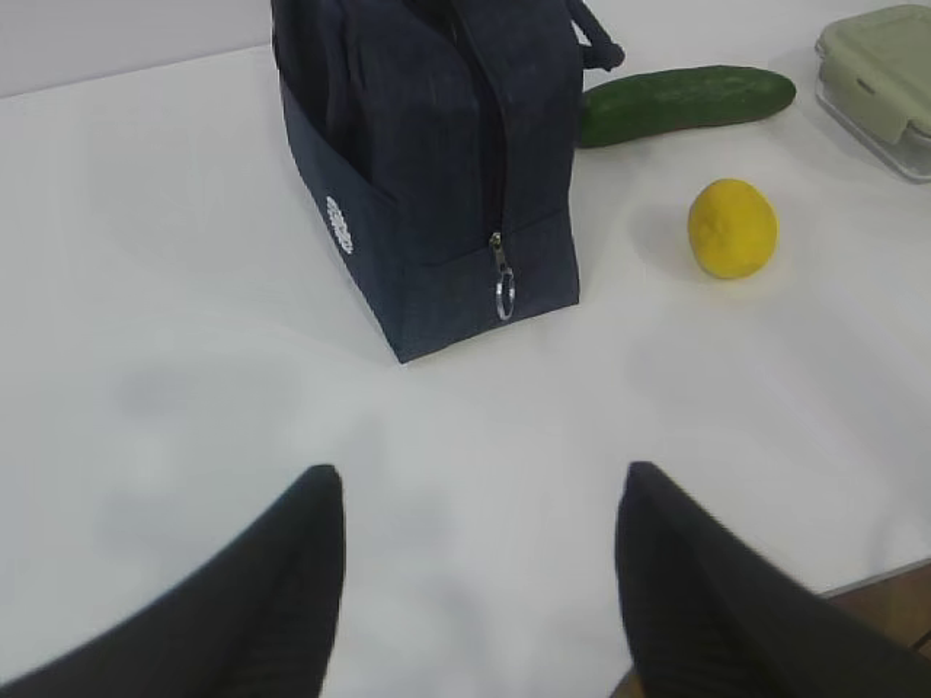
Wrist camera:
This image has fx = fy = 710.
Query: Give the lateral move that would center the gripper on the bag at pixel x=431, y=109. (in inches)
Result: left by 0.7
Query: How far across, left or right, is the lemon from the jaws in inches?
Result: right by 6.1
Query: In the wrist camera image, does the gripper need to move up or down to point straight at the bag at pixel x=431, y=109?
Result: up
Query: How far should the hand move laterally to line up with the small round white logo in inches?
Result: left by 2.9
